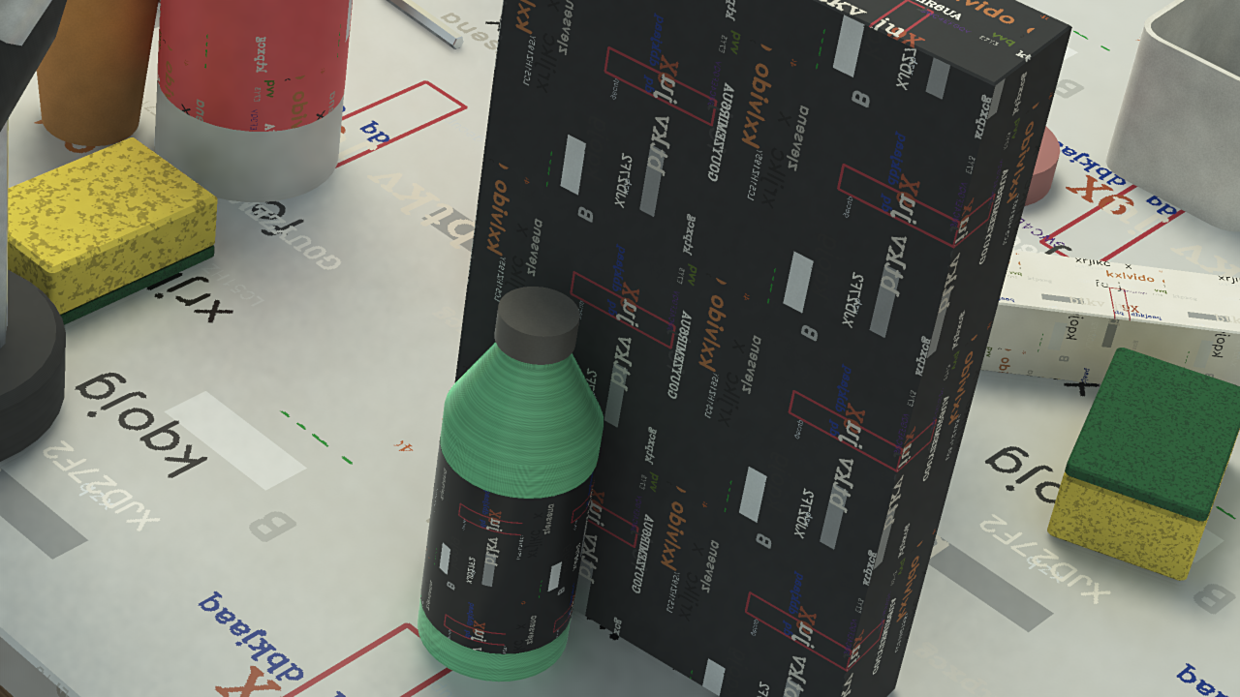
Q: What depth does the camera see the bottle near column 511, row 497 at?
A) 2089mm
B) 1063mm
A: B) 1063mm
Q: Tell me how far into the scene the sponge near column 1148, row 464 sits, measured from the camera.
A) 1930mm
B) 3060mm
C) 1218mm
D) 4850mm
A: C) 1218mm
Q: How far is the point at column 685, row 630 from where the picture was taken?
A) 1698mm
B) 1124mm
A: B) 1124mm
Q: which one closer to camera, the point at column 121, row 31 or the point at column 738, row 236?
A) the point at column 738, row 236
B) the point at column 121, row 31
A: A) the point at column 738, row 236
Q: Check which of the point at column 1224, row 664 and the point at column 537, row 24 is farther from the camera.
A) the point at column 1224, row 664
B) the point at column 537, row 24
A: A) the point at column 1224, row 664
